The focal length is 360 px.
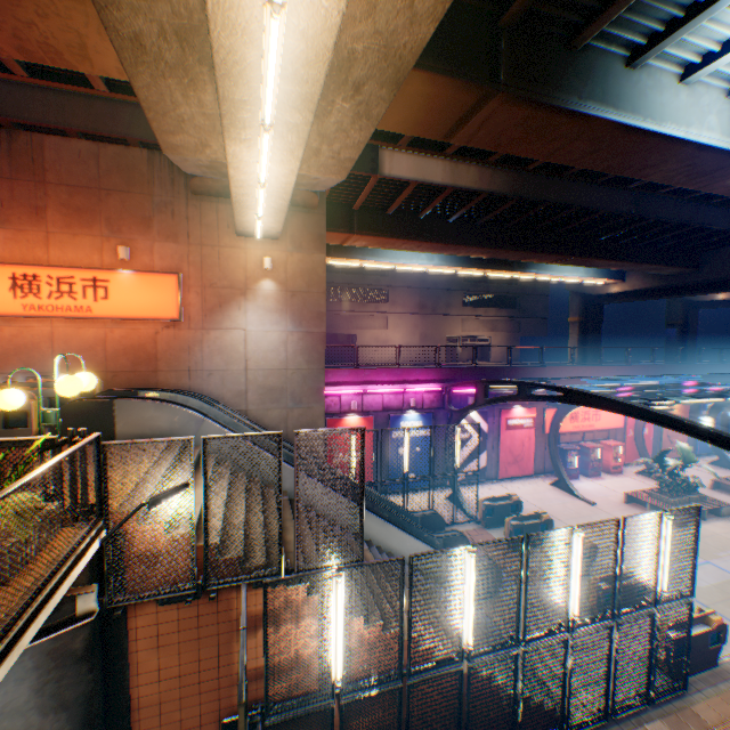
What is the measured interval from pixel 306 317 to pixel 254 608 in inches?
399

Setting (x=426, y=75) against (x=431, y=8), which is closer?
(x=431, y=8)

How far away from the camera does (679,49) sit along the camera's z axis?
838 centimetres

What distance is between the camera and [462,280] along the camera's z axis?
44281 mm

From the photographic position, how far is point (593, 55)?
8.20 m

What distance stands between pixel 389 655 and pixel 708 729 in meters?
7.99

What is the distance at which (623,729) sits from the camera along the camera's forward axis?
828 centimetres

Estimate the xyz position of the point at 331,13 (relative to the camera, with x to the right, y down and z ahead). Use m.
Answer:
(-0.38, -3.97, 4.12)

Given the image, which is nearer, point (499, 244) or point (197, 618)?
point (197, 618)

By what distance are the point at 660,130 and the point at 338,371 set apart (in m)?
14.7

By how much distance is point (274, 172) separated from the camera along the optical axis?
26.6ft

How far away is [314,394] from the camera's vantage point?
575 inches

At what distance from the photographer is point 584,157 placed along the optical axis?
33.5 feet

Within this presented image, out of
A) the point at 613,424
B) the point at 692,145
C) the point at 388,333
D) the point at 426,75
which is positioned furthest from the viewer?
the point at 388,333

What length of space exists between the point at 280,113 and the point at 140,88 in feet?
8.56

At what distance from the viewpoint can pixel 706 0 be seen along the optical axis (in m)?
7.02

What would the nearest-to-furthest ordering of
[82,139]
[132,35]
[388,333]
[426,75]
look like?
[132,35] → [426,75] → [82,139] → [388,333]

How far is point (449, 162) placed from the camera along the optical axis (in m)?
15.7

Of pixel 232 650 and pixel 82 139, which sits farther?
pixel 82 139

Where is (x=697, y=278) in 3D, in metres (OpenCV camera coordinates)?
(23.47, -6.08, 25.77)

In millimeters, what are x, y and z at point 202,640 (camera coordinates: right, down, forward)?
(-2613, 4428, 5867)

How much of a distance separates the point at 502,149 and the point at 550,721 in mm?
13649

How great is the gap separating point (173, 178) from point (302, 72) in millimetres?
9810
